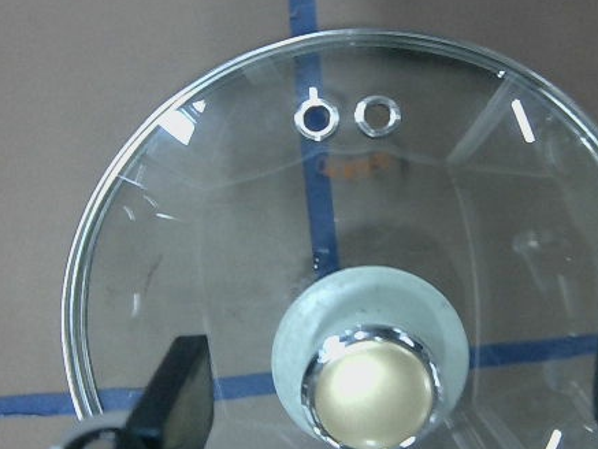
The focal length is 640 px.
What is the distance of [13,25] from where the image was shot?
0.822ft

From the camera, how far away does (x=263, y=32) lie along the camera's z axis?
0.246 meters

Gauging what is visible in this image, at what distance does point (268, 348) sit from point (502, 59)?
15.1cm

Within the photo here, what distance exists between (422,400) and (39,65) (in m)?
0.188

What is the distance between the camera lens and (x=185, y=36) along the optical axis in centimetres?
24.8

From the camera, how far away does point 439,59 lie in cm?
24.4

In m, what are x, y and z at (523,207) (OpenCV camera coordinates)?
(0.092, -0.007, 0.255)

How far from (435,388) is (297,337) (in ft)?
0.160

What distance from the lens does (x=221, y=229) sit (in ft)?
0.862

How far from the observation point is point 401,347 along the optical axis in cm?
19.6

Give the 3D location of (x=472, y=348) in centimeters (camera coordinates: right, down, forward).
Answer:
(7.4, 5.3, 26.9)

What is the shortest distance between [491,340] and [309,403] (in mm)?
102

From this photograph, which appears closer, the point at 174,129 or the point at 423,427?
the point at 423,427

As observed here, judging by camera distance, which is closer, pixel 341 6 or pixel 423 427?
pixel 423 427

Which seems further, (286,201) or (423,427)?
(286,201)

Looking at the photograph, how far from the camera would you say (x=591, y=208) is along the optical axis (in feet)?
0.833

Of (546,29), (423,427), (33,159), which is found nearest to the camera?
(423,427)

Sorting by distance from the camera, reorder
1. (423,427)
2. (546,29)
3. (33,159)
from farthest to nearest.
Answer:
(33,159), (546,29), (423,427)

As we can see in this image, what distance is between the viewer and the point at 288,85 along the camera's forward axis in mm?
250

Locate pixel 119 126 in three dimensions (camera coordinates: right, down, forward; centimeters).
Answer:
(-7.0, -3.8, 25.6)

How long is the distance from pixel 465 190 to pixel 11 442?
0.219 m

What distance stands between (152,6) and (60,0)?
3.4 centimetres

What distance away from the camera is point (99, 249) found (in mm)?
266
